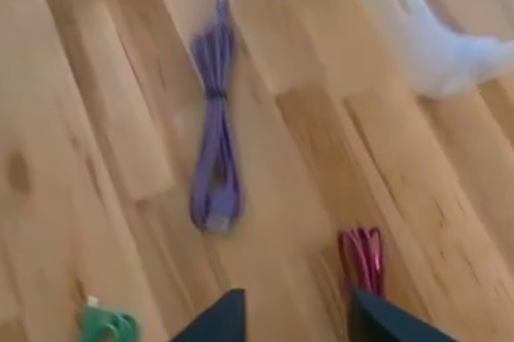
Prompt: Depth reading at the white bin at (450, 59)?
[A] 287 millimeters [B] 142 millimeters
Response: A

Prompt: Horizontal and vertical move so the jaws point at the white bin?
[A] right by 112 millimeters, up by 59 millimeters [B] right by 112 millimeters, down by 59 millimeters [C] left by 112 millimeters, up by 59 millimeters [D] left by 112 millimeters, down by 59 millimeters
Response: A

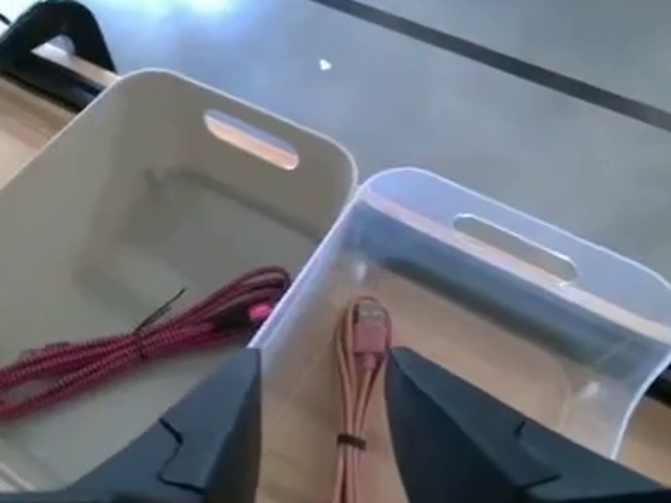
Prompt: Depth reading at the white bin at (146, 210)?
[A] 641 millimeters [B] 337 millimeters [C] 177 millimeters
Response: B

